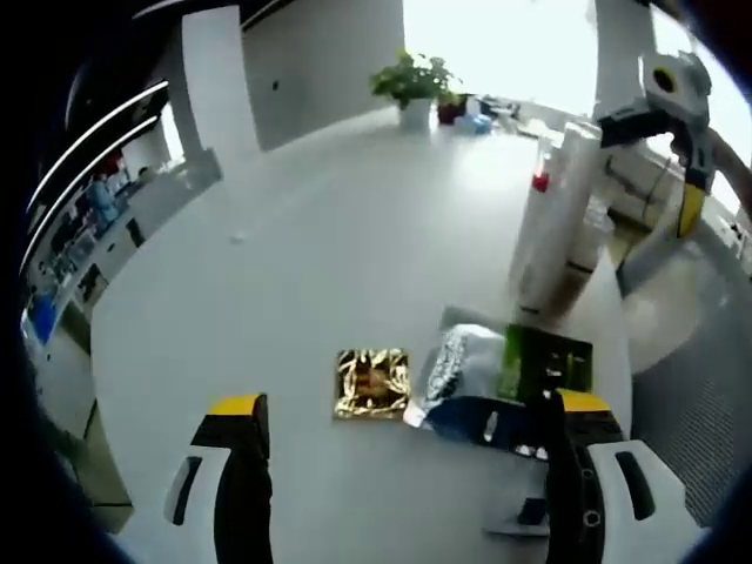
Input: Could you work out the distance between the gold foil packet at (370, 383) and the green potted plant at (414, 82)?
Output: About 101.7 centimeters.
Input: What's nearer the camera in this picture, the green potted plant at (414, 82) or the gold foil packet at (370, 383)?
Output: The gold foil packet.
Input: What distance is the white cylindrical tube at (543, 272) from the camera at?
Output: About 16.1 centimeters.
